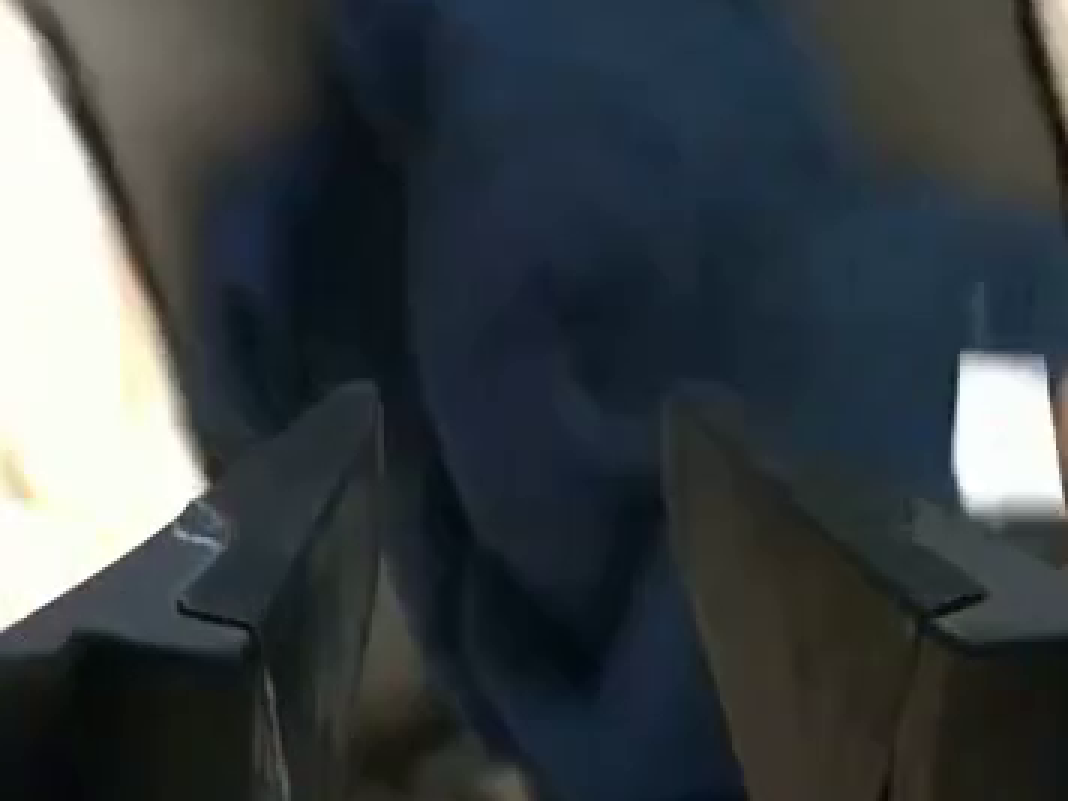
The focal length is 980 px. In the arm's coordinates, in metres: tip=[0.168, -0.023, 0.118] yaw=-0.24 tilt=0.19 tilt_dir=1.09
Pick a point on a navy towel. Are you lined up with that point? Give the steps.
Navy towel: pixel (580, 220)
Going straight down, the gripper lands at: (484, 274)
Gap right in the image ≈ 0.021 m
Gap up in the image ≈ 0.011 m
Image right, in the arm's axes = (cos(yaw), sin(yaw)) = (cos(-0.24), sin(-0.24)) = (0.971, -0.238)
Image up, in the arm's axes = (-sin(yaw), cos(yaw)) = (0.238, 0.971)
Move = gap right * image right + gap up * image up = 0.021 * (0.971, -0.238) + 0.011 * (0.238, 0.971) = (0.023, 0.006) m
Target = tip + move = (0.168, -0.023) + (0.023, 0.006) = (0.191, -0.017) m
Distance to move = sqrt(0.023^2 + 0.006^2) = 0.024 m
Lined up (within 0.02 m)? 0.024 >= 0.02, so no
